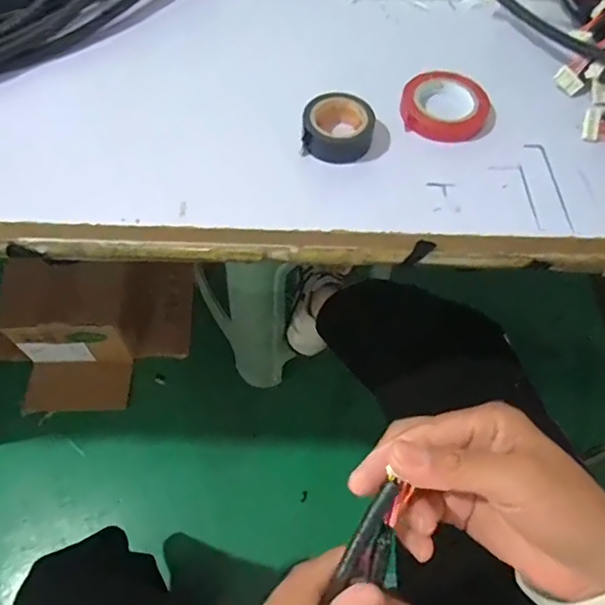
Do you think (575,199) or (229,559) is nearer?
(575,199)

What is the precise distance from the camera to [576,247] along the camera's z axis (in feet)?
1.055

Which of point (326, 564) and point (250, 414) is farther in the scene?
point (250, 414)

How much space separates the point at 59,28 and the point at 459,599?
0.496 meters

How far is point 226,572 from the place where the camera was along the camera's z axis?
2.907 ft

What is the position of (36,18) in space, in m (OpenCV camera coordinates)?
(-0.194, -0.207, 0.377)

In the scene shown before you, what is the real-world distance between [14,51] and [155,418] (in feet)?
2.580

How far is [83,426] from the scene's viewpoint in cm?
103.5

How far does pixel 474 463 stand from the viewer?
229 millimetres

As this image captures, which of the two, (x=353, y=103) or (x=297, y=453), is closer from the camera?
(x=353, y=103)

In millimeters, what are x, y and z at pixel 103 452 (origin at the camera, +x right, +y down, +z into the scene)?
(-385, 291, 1001)

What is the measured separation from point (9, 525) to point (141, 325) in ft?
1.428

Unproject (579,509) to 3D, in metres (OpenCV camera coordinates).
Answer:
(0.117, 0.087, 0.219)

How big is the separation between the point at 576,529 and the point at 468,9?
388 millimetres

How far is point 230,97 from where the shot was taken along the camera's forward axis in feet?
1.556

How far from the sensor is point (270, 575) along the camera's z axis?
0.900m

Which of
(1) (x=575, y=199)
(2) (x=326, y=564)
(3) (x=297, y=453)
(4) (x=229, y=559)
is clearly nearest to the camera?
(2) (x=326, y=564)

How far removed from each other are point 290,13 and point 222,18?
0.061 meters

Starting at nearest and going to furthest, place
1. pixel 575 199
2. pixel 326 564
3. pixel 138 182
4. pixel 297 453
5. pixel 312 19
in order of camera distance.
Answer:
pixel 326 564, pixel 575 199, pixel 312 19, pixel 138 182, pixel 297 453

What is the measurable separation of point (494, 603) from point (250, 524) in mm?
687

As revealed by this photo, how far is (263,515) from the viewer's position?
0.963 metres

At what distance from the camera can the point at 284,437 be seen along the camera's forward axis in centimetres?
101.1

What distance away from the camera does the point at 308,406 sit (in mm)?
1017
